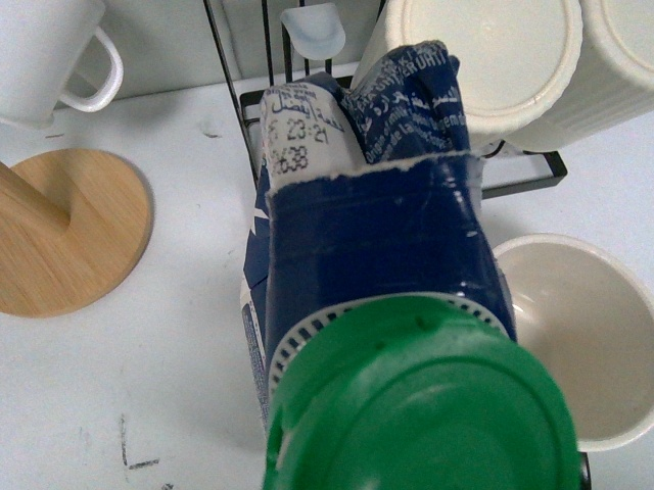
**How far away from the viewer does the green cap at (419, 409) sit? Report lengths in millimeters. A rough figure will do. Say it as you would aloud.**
Fifty-seven millimetres

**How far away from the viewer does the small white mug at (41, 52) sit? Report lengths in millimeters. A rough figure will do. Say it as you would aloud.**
One hundred seventy-five millimetres

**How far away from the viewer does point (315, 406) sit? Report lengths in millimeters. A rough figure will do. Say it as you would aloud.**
Fifty-eight millimetres

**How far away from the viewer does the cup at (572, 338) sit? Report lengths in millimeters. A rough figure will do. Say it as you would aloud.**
Two hundred thirty-one millimetres

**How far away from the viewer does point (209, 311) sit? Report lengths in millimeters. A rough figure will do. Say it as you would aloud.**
Two hundred sixty-seven millimetres

